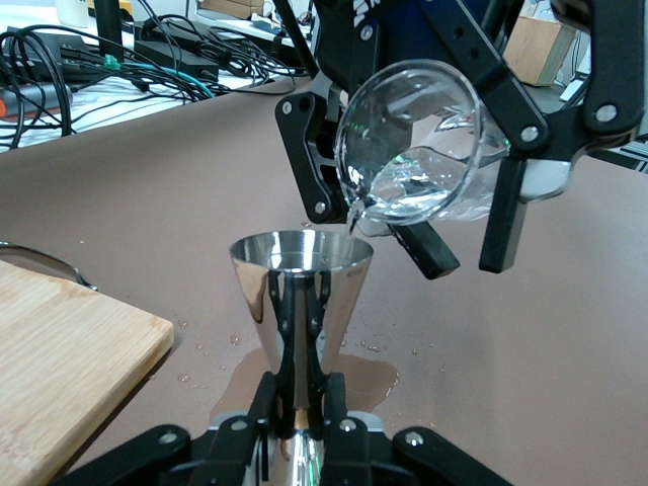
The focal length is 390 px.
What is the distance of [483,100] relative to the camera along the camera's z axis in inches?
5.98

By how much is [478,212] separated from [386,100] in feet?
0.203

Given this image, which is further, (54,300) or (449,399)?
(449,399)

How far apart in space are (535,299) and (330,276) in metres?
0.350

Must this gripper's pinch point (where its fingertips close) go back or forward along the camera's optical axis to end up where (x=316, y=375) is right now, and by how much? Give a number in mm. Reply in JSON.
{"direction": "back", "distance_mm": 38}

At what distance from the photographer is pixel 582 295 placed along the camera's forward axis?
0.416m

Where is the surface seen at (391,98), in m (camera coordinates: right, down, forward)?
(0.027, -0.062, 0.163)

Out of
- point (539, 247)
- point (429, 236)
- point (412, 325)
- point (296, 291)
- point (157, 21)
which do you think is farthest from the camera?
point (157, 21)

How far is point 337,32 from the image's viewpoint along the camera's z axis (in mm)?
186

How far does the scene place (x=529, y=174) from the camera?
14.8 cm

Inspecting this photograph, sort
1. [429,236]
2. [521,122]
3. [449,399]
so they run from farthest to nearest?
[449,399], [429,236], [521,122]

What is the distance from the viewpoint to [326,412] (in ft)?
0.422

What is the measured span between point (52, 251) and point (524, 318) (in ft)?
1.316

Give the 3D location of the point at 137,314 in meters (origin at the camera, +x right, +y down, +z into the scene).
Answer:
(-0.117, 0.041, 0.241)

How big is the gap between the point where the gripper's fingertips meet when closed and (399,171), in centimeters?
10.3

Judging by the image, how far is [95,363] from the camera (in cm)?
20.8

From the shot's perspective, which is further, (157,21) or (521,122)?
(157,21)

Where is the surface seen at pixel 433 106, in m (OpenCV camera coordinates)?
(0.043, -0.056, 0.157)

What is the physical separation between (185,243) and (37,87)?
1.148 ft

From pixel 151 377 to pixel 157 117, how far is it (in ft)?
1.534

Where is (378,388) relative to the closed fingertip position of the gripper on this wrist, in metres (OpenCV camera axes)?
(0.044, 0.030, 0.093)

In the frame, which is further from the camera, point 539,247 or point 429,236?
point 539,247

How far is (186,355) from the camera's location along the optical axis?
24.6cm

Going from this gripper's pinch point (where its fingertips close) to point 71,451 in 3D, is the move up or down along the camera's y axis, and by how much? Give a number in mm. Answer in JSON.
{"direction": "down", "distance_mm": 32}

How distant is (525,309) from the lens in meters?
0.371

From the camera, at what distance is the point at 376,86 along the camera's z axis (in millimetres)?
165

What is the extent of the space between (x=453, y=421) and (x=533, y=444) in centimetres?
5.3
